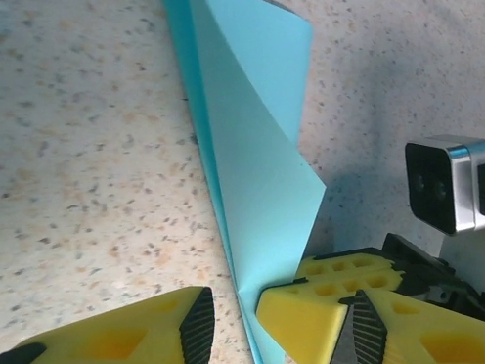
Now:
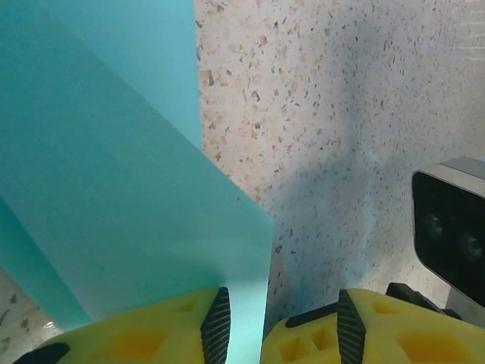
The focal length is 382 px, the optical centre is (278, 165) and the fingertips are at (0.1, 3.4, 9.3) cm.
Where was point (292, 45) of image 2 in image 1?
[346, 57]
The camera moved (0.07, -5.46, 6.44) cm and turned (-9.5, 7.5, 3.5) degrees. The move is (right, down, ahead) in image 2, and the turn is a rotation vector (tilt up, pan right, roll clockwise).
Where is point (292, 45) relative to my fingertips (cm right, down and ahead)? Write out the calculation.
Same point in image 1: (346, 57)
Lens distortion: small
Without the rotation = (346, 57) rotated by (9.5, -7.5, -3.5) degrees = (289, -16)
Shift in y = -16 − 45 = -61 px
Pixels from centre = -16 − 165 = -181 px
Depth = (focal length × move down − pixels from centre × move ahead) / shift = (382 × (-5.46) − (-181) × 6.44) / (-61) = (-2085.72 − (-1165.64)) / (-61) = -920.08 / (-61) = 15.1 cm
Right of the camera = (x − centre x) × depth / focal length = (292 − 278) × 15.1 / 382 = 0.6 cm
Down from the camera = (y − centre y) × depth / focal length = (45 − 165) × 15.1 / 382 = -4.7 cm
From the fingertips = (right, down, depth) − fingertips = (0.6, -4.7, 15.1) − (0.1, 3.4, 9.3) = (0.5, -8.1, 5.8) cm
Between the fingers? no
